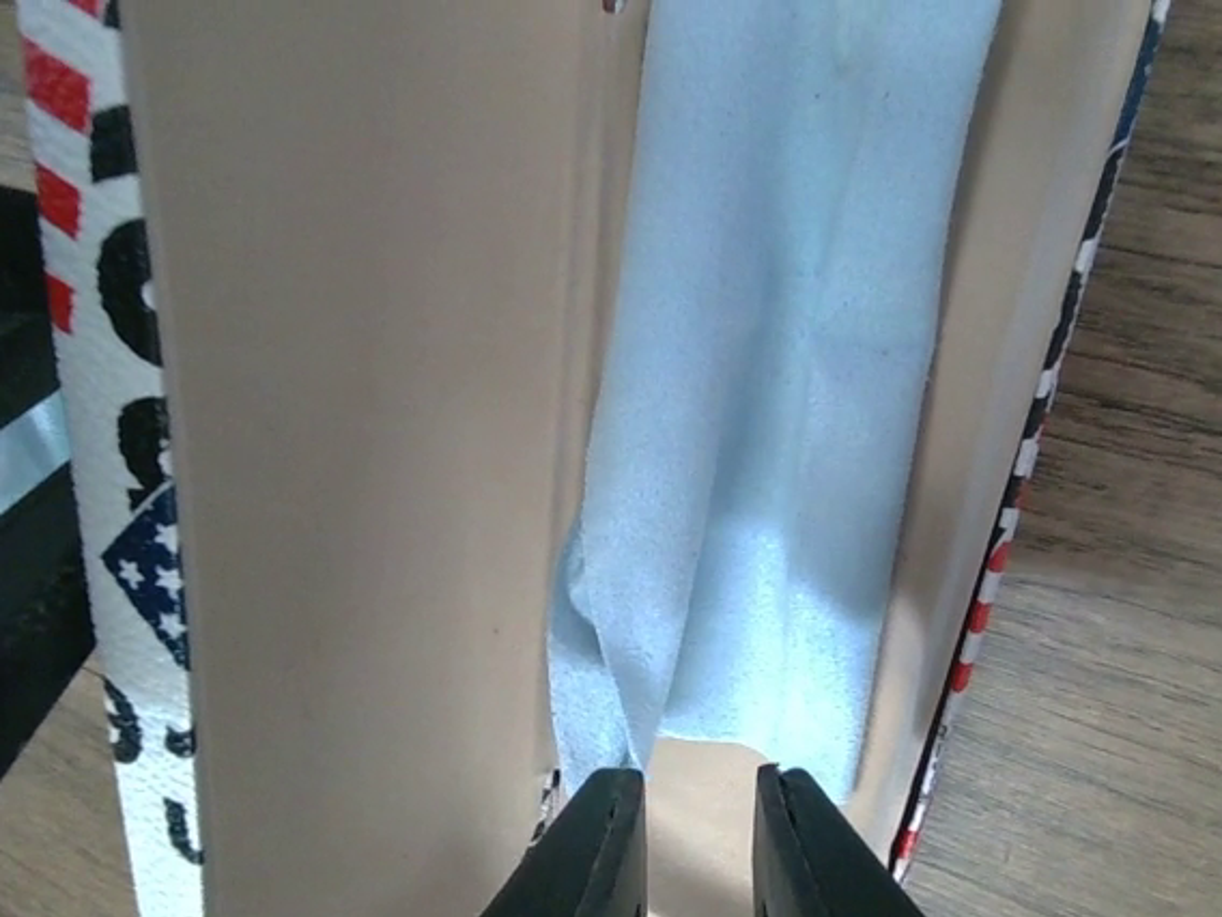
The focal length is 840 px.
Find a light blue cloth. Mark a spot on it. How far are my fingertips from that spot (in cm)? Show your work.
Where the fingertips would meet: at (698, 819), depth ≈ 9.5 cm
Light blue cloth: at (719, 603), depth ≈ 11.8 cm
Ahead = object depth - fingertip depth = 11.8 - 9.5 = 2.3 cm
Right of the fingertips ≈ 0.3 cm
Down from the fingertips ≈ -2.2 cm
Distance = √(ahead² + right² + down²) = √(2.3² + 0.3² + (-2.2)²) = 3.2 cm
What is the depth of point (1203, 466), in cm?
10.7
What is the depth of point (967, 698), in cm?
12.8
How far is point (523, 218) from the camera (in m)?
0.100
